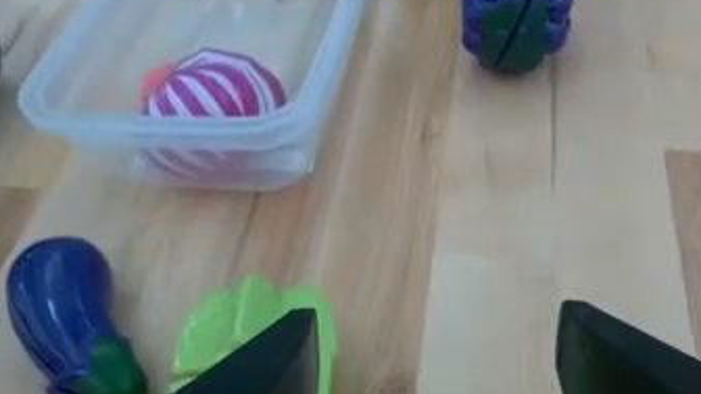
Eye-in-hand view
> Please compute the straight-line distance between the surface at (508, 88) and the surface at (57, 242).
The distance is about 0.20 meters.
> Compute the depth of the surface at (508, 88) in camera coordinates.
Approximately 0.31 meters.
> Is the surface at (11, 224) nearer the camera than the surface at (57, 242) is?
No.
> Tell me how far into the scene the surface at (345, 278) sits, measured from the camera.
I'd say 0.25 meters.
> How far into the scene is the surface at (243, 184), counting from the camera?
0.28 meters from the camera.
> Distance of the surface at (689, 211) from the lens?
0.25 meters or so.
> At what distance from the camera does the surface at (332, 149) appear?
Estimated at 0.30 meters.
